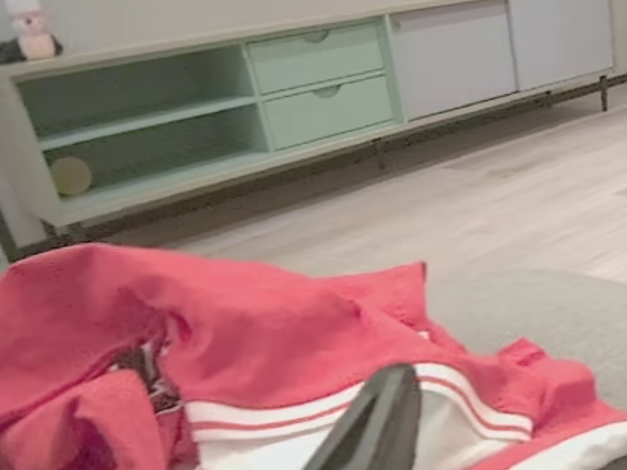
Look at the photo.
> Can you tell how far the spot at pixel <328, 8> is from the camera?
[A] 4.6 feet
[B] 16.4 feet
[C] 8.7 feet
[C]
> Which has the larger depth value, the spot at pixel <592, 197> or the spot at pixel <41, 112>?
[A] the spot at pixel <592, 197>
[B] the spot at pixel <41, 112>
[B]
> Is it the case that the spot at pixel <448, 56> is closer to the camera than the spot at pixel <436, 316>?
[A] No
[B] Yes
[A]
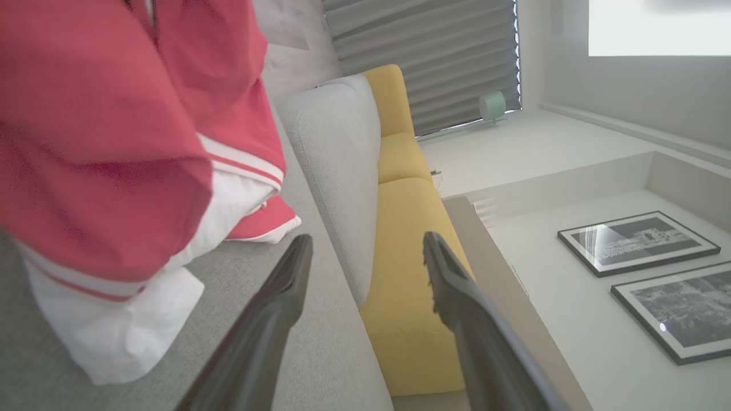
> Can you tell how far the spot at pixel <507, 185> is from the camera?
[A] 6.4 feet
[B] 13.0 feet
[C] 3.2 feet
[A]
> Which has the larger depth value, the spot at pixel <417, 97> or the spot at pixel <309, 382>?
[A] the spot at pixel <417, 97>
[B] the spot at pixel <309, 382>
[A]
> Is it the case that the spot at pixel <554, 69> is closer to the camera than the spot at pixel <258, 277>?
[A] Yes
[B] No
[B]
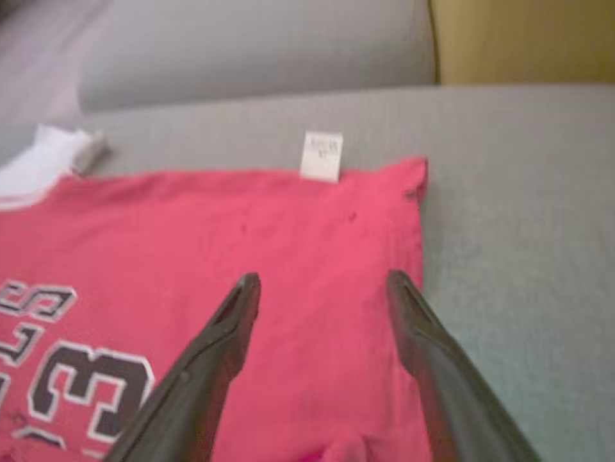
> Can you tell how far the spot at pixel <394, 199> is from the camera?
[A] 0.4 feet
[B] 0.6 feet
[B]
> Which has the larger depth value, the spot at pixel <453, 297> or the spot at pixel <490, 373>?
[A] the spot at pixel <453, 297>
[B] the spot at pixel <490, 373>
[A]
> Is it the case that the spot at pixel <596, 430> is closer to the camera than the spot at pixel <20, 49>?
[A] Yes
[B] No
[A]
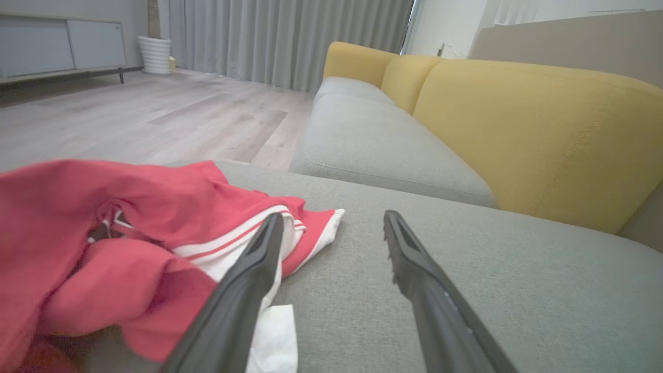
> Can you tell how far the spot at pixel <474, 95> is from the camera?
[A] 5.6 feet
[B] 3.1 feet
[C] 10.1 feet
[B]
> Which has the larger depth value, the spot at pixel <89, 22> or the spot at pixel <203, 34>?
[A] the spot at pixel <89, 22>
[B] the spot at pixel <203, 34>
[B]
> Is it the case that the spot at pixel <87, 345> is closer to the camera than the spot at pixel <361, 162>?
[A] No
[B] Yes
[B]
